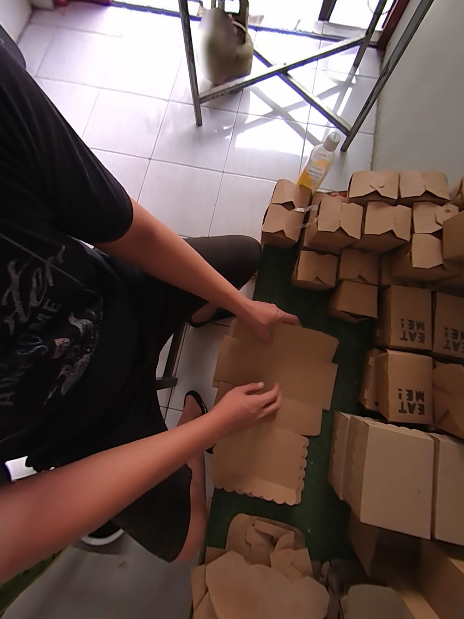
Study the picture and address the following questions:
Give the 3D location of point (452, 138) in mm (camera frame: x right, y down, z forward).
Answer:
(1003, -781, 1025)

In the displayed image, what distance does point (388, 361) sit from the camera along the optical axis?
0.506m

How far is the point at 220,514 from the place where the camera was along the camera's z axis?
54.8 cm

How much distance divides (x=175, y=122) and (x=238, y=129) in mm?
408

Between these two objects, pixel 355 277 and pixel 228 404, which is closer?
pixel 228 404

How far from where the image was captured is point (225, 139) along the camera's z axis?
56.86 inches

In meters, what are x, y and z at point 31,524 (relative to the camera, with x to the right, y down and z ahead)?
(-0.223, 0.238, 0.249)

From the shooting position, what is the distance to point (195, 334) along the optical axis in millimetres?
1071

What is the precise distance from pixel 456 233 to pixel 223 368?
0.578 metres

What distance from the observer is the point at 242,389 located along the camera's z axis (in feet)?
1.672

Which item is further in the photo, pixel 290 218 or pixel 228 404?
pixel 290 218

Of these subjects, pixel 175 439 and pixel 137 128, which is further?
pixel 137 128

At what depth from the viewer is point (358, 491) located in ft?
1.400

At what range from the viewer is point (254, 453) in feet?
1.847

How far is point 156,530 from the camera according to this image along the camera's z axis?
1.495 feet

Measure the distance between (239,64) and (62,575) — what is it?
2.234 metres

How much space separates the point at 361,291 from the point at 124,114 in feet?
5.396

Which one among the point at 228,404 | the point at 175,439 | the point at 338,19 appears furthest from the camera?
the point at 338,19

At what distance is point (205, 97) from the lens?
3.857 ft

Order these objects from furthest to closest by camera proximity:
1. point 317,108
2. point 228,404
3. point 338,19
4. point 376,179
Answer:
point 338,19 → point 317,108 → point 376,179 → point 228,404

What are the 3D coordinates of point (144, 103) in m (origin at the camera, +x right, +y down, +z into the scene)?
(-0.522, -1.225, 1.340)

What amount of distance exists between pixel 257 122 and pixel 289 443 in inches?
66.20

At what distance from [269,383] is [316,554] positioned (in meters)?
0.391
